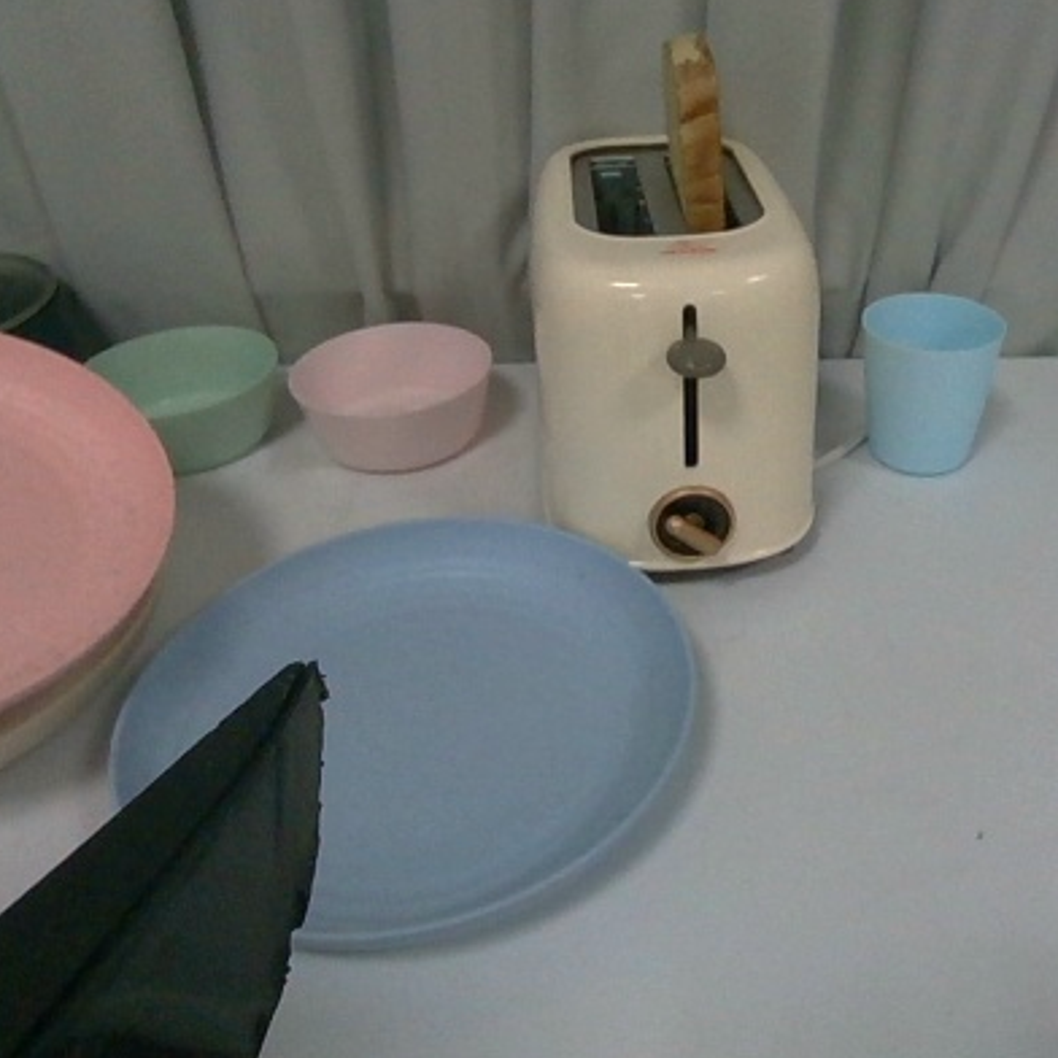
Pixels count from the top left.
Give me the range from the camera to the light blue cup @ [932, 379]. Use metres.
0.566
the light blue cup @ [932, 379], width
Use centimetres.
6.8
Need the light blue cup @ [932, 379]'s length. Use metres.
0.104
